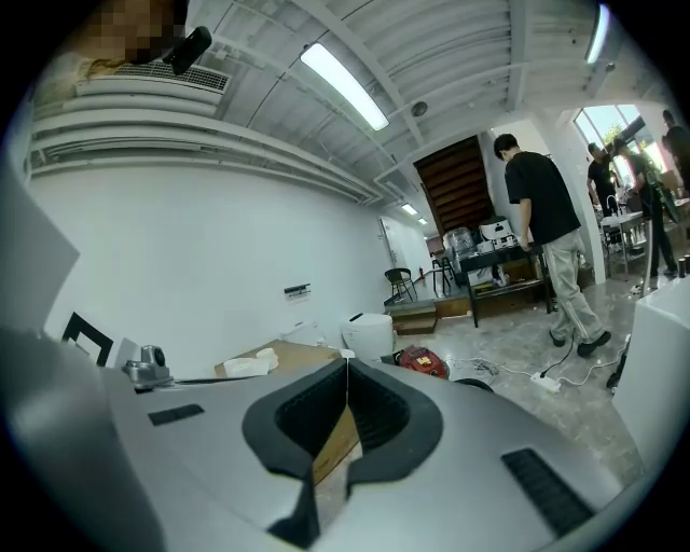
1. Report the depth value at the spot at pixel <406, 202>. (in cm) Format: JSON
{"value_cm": 407.5}
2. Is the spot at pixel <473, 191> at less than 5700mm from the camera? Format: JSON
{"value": true}
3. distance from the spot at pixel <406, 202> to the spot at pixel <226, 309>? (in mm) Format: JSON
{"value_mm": 4568}
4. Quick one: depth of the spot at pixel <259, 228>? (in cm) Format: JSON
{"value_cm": 155.8}
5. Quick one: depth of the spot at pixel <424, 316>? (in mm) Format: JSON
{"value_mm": 2366}
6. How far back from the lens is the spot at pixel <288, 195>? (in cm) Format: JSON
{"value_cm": 194.6}
